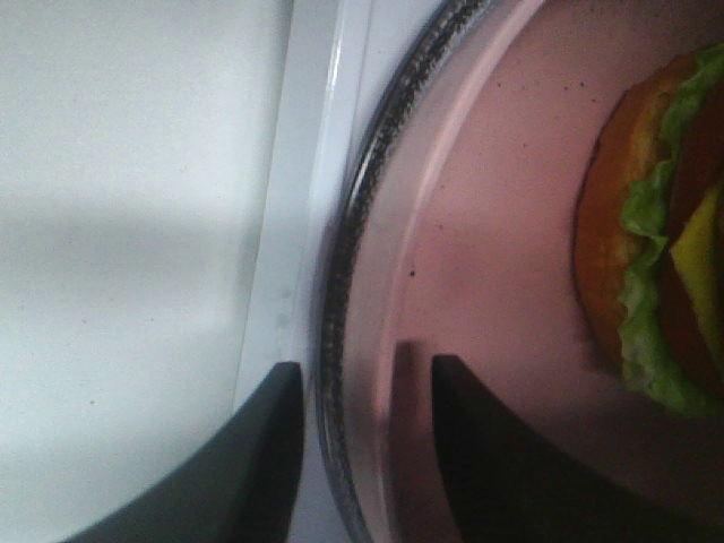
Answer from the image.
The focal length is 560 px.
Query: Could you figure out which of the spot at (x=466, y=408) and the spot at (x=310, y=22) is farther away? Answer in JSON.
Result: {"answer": "spot at (x=310, y=22)"}
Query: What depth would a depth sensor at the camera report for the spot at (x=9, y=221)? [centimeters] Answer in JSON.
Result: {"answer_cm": 14.6}
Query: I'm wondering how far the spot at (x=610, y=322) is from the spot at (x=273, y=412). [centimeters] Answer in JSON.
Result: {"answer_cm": 12.8}
